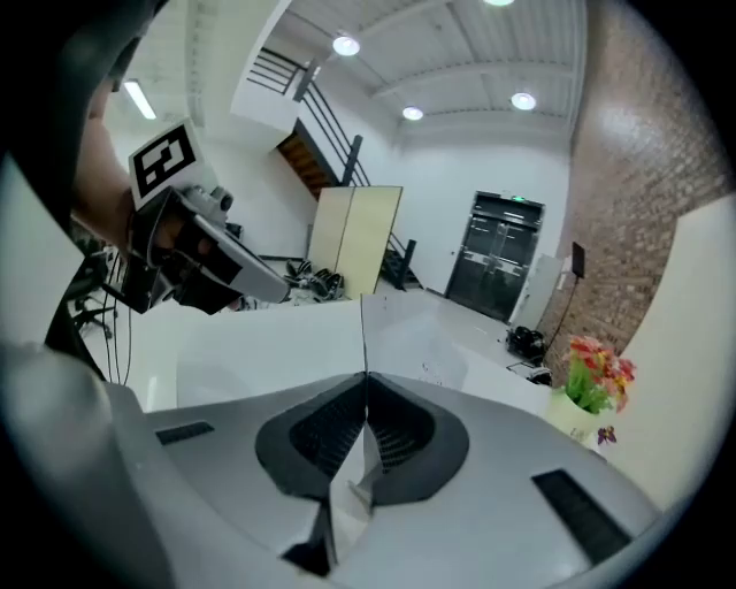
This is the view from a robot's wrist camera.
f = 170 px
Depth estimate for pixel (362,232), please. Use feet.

~8 feet.

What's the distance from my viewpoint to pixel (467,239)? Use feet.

~15 feet.

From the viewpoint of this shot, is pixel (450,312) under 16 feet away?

Yes.

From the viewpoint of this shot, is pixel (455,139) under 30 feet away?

Yes.

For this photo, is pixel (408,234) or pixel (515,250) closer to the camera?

Pixel (515,250).

